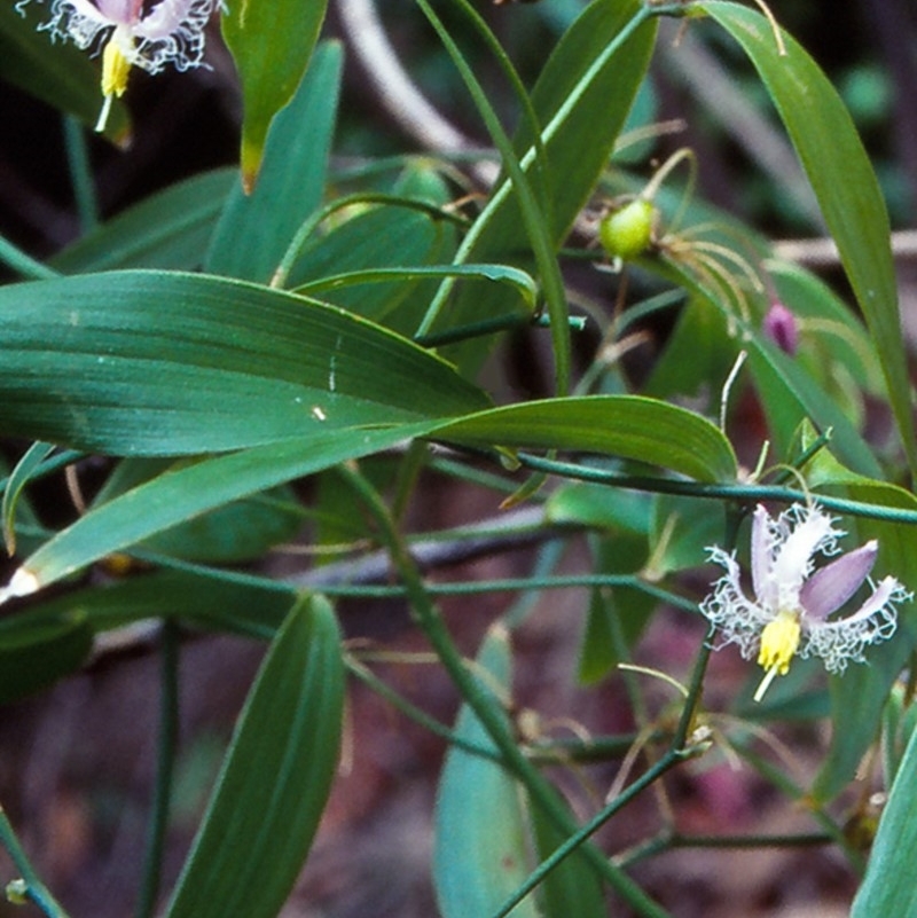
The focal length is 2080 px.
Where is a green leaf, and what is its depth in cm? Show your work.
Location: (605, 432)
Endpoints: (440, 428), (731, 448)
Span in pixels = √((731 - 440)² + (448 - 428)²) = 292 px
Real span ≈ 2.6 cm
Distance = focal length · real span / span in pixels = 2080 · 2.6 / 292 = 18.5 cm
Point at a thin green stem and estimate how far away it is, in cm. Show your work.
Location: (432, 587)
Endpoints: (134, 555), (694, 605)
Span in pixels = √((694 - 134)² + (605 - 555)²) = 562 px
Real span ≈ 6.6 cm
Distance = focal length · real span / span in pixels = 2080 · 6.6 / 562 = 24.4 cm
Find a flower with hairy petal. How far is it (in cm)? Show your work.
Location: (801, 595)
Endpoints: (712, 593), (909, 599)
Span in pixels = √((909 - 712)² + (599 - 593)²) = 197 px
Real span ≈ 1.8 cm
Distance = focal length · real span / span in pixels = 2080 · 1.8 / 197 = 19.0 cm
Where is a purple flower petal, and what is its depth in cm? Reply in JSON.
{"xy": [761, 555], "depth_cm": 19.2}
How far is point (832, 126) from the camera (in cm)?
20.1
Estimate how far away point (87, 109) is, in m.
0.25
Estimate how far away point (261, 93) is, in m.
0.20
